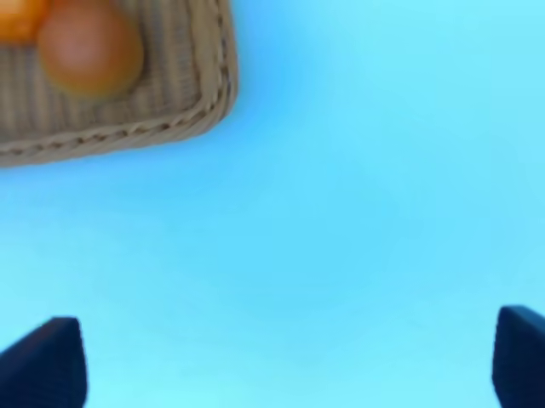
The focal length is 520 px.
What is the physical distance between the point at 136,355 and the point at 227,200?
0.13 meters

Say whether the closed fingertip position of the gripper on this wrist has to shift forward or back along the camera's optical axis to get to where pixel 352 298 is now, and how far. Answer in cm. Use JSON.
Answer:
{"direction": "forward", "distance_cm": 25.3}

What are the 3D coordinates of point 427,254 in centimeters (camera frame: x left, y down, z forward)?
(-11.1, 3.6, 37.7)

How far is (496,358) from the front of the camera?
122mm

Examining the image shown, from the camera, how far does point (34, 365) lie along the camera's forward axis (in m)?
0.10

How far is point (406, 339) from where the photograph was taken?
0.37 meters

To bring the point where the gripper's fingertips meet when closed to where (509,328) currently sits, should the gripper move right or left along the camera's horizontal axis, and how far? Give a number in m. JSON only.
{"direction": "right", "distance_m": 0.048}

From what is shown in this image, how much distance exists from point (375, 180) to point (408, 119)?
0.176ft

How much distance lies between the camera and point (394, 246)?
1.243 ft

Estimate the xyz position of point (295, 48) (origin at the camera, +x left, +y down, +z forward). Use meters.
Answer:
(-0.017, -0.123, 0.405)

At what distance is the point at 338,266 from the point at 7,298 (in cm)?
24.2

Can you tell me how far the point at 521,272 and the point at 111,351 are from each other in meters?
0.30

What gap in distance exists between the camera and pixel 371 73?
400 mm

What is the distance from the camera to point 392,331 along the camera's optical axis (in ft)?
1.21

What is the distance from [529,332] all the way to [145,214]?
0.32 metres

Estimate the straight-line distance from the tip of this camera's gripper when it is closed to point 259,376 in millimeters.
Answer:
262

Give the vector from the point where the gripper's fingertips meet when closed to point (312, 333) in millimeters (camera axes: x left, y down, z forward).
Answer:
(-24, 62, 250)

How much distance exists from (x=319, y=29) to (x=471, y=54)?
0.385 feet

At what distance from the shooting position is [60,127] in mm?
394

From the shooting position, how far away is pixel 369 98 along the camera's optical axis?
397 millimetres

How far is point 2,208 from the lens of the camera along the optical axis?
39.2 cm

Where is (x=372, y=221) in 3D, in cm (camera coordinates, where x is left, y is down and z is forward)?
(-7.2, 1.2, 38.2)
